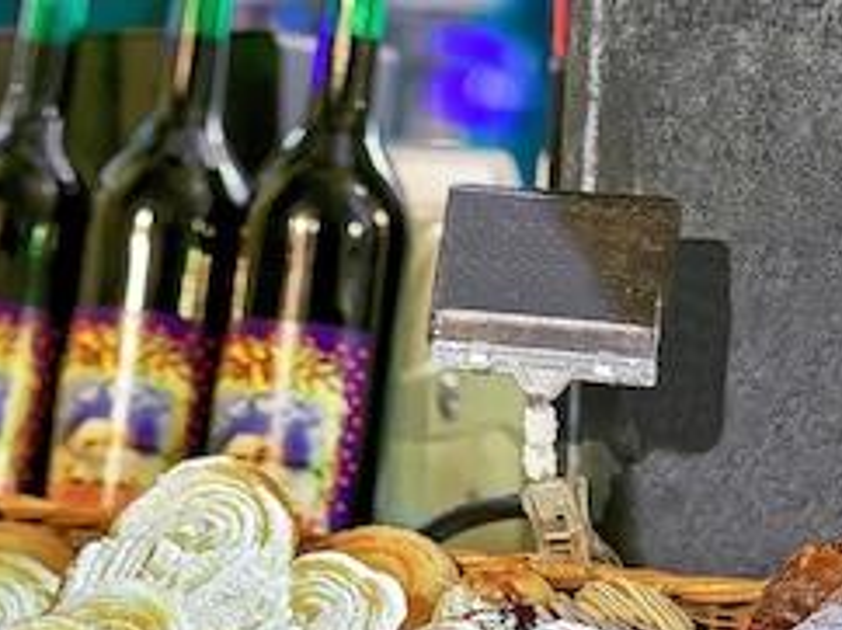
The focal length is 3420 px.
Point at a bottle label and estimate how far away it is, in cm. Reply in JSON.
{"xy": [297, 412], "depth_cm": 152.9}
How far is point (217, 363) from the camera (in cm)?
158.9
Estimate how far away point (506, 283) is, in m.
1.393
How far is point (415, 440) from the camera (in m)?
1.600
